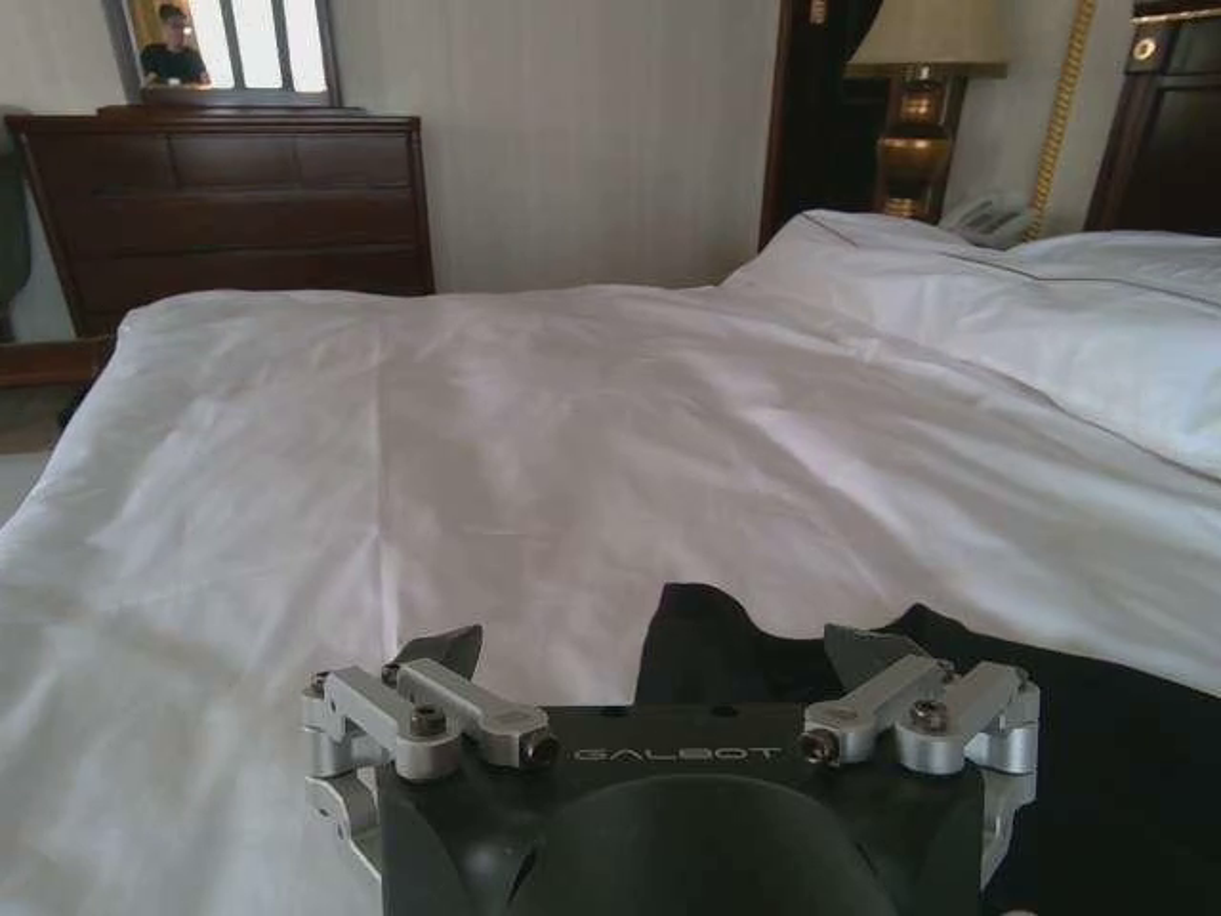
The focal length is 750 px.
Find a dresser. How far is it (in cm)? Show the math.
Location: (218, 203)
Endpoints: (42, 223), (422, 175)
Apparent span = sqrt((422 - 42)^2 + (223 - 175)^2) = 383 px
True span ≈ 113.8 cm
Distance = focal length * true span / apparent span = 750 * 113.8 / 383 = 222.8 cm
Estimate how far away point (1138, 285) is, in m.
0.846
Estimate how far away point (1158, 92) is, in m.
1.681
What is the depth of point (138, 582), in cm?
51.8
